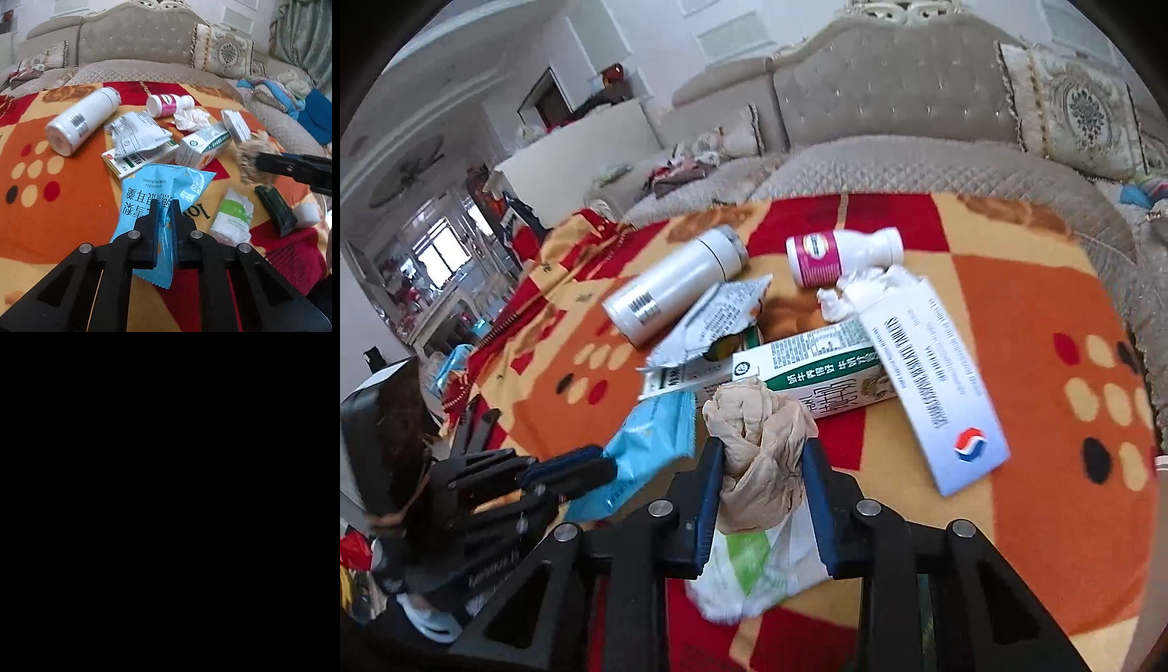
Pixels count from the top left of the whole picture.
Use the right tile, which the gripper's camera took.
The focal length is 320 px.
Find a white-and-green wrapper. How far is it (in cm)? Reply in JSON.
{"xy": [754, 563], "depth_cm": 13.9}
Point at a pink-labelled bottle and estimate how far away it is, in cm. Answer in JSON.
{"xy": [837, 257], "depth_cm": 26.6}
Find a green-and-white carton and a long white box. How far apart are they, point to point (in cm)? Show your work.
Green-and-white carton: at (817, 367), depth ≈ 17.5 cm
Long white box: at (935, 383), depth ≈ 14.2 cm
Gap across the image ≈ 5.7 cm
Depth gap = 17.5 - 14.2 = 3.3 cm
Distance = √(gap across the image² + depth gap²) = √(5.7² + 3.3²) = 6.6 cm
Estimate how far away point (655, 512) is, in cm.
7.5
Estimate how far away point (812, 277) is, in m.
0.282
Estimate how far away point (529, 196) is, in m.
1.139
